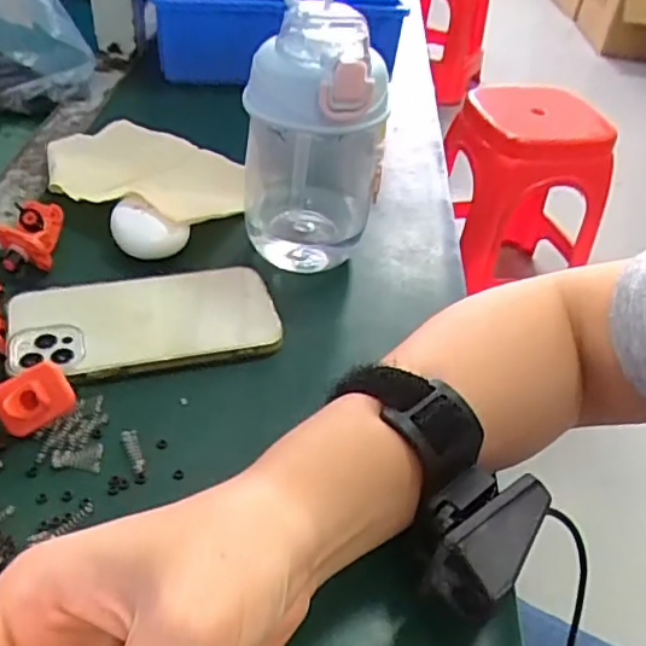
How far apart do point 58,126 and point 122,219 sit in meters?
0.179

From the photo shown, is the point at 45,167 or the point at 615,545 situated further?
the point at 615,545

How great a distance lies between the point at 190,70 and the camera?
682 millimetres

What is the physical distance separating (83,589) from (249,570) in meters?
0.043

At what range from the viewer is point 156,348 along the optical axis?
1.177ft

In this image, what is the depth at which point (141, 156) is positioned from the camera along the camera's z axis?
0.507 m

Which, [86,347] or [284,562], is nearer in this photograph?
[284,562]

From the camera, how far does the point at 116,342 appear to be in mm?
357

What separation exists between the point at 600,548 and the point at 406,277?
914 millimetres

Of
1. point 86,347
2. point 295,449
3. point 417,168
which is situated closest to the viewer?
point 295,449

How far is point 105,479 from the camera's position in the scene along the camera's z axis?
0.299 metres

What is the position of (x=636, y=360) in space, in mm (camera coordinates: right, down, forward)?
(138, 17, 299)

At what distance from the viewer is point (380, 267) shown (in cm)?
45.3

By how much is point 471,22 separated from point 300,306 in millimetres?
2325

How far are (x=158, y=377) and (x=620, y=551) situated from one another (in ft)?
3.442

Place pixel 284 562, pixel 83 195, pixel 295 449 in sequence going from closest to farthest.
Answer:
pixel 284 562 → pixel 295 449 → pixel 83 195

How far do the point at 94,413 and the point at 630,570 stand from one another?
108.9 centimetres

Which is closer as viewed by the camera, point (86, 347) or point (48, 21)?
point (86, 347)

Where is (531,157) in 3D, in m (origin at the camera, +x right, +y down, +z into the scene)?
(0.380, -0.300, 1.252)

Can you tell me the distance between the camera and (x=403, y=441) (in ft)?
0.819

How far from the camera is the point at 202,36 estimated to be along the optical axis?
62.8 centimetres

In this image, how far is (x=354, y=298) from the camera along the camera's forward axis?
0.424m

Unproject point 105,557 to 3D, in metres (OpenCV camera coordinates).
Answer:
(-0.058, 0.062, 0.175)
